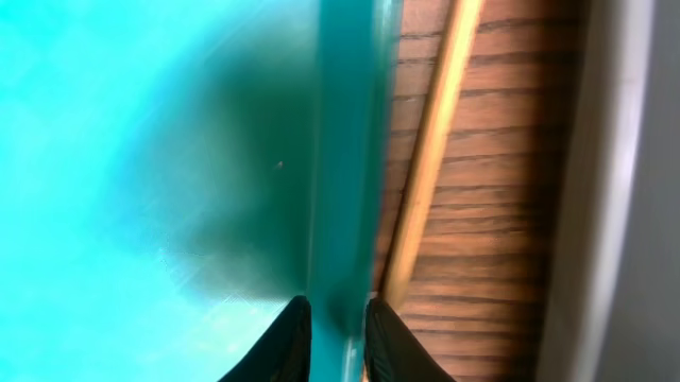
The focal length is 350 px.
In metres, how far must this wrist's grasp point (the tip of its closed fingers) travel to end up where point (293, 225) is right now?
0.03

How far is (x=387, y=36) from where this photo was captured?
8.6cm

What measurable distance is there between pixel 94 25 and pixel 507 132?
0.11 meters

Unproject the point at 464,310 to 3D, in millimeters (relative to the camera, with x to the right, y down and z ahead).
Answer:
(41, 38, 109)

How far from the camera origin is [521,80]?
3.60 inches

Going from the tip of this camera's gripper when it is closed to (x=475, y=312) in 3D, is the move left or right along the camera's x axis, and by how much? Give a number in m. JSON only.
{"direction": "right", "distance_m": 0.044}

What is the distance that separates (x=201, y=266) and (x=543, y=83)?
0.11 meters

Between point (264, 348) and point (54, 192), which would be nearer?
point (264, 348)

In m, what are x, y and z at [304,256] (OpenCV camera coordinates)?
(-0.009, 0.019, 0.101)

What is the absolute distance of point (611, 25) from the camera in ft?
0.27

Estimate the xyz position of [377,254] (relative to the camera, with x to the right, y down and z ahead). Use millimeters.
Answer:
(12, 19, 103)

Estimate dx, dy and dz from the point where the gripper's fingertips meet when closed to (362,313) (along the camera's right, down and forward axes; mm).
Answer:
(8, 2, 8)

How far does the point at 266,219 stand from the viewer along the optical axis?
3.85 inches

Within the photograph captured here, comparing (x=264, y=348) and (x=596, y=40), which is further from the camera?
(x=596, y=40)

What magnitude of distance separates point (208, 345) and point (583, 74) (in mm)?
133

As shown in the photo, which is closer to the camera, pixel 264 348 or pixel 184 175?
pixel 264 348

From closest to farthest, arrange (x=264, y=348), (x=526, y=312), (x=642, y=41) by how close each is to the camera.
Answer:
(x=264, y=348)
(x=642, y=41)
(x=526, y=312)

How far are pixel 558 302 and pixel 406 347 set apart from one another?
7.0 centimetres

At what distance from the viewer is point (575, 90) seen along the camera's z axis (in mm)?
93

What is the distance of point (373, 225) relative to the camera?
100 mm

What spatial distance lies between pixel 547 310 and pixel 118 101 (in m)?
0.14

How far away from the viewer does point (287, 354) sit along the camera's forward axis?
6.5cm

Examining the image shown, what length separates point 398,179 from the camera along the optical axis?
97 millimetres

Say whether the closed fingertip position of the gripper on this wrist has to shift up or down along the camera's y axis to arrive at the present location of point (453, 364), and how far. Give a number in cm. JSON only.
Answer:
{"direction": "down", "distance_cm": 2.4}

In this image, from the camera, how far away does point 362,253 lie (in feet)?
0.33

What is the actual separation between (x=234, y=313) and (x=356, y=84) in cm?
7.6

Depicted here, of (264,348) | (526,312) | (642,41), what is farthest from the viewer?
(526,312)
